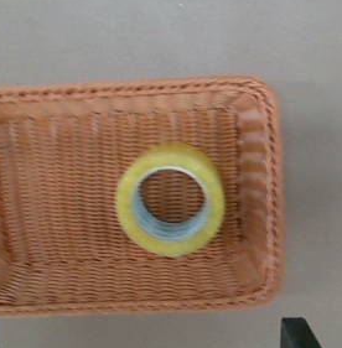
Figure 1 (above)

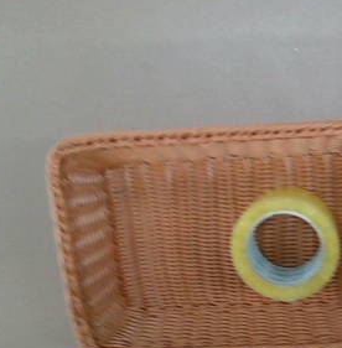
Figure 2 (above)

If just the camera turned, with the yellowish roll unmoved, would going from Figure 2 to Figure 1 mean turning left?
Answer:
no
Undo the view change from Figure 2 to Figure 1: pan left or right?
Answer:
left
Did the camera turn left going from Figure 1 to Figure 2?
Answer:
yes
